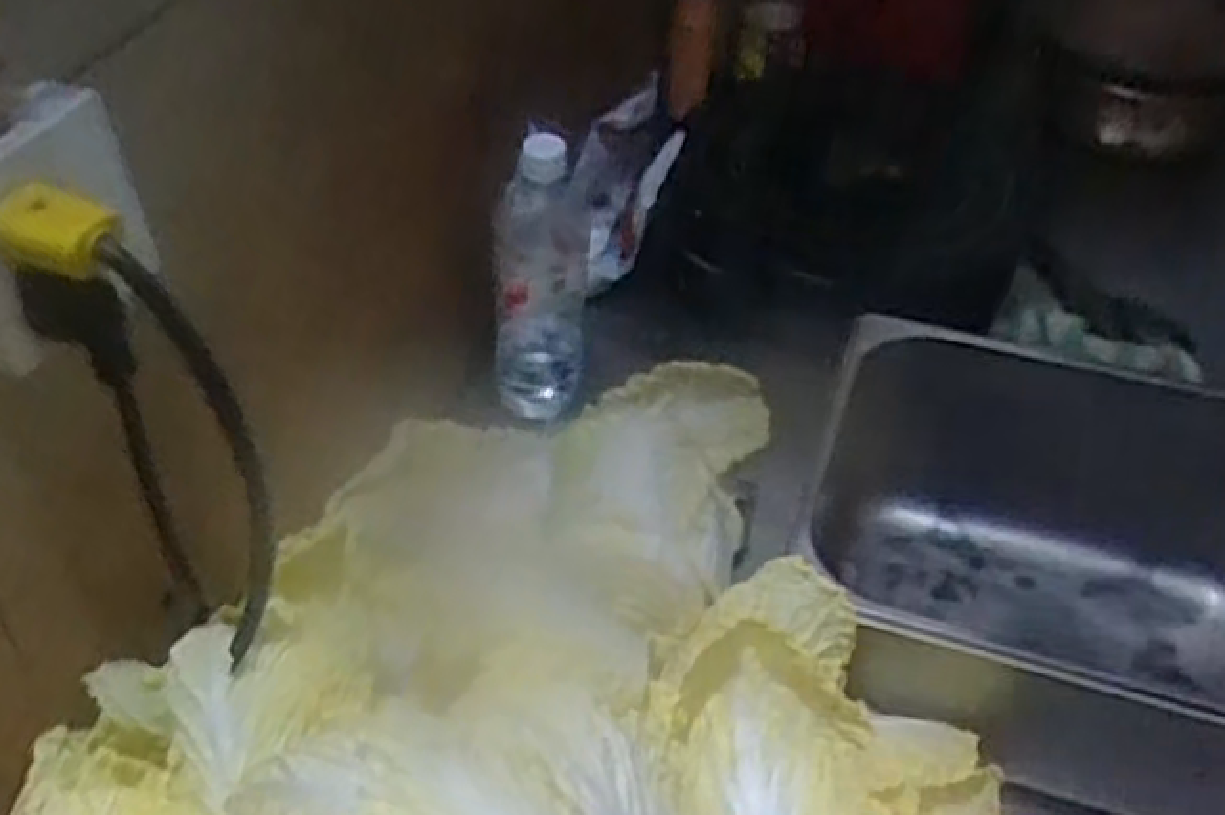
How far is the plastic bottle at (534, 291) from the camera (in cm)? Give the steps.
Endpoints: (538, 128), (538, 422)
Actual size ≈ 21.4 cm
Size in the image = 422 - 128 = 294 px
Focal length ≈ 1240 px
Distance = focal length × actual size / size in the image = 1240 × 21.4 / 294 = 90.3 cm
